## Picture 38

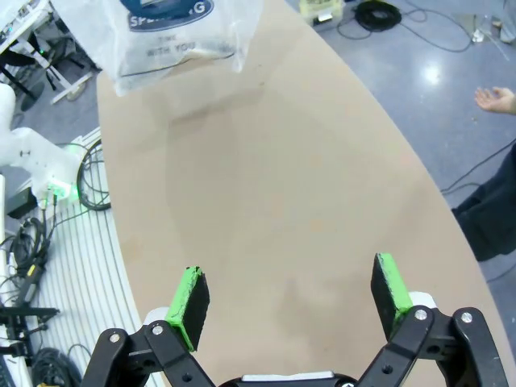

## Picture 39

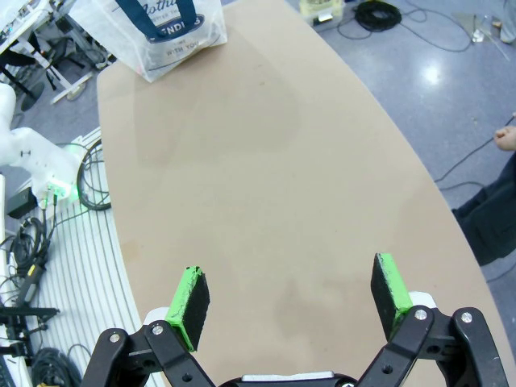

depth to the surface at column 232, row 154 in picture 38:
57 centimeters
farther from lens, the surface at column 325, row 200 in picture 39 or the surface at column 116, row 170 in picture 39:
the surface at column 116, row 170 in picture 39
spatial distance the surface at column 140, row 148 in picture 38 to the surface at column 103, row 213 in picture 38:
28 centimeters
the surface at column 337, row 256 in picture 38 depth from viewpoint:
47 centimeters
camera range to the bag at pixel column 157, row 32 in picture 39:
54 centimeters
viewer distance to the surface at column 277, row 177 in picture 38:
53 centimeters
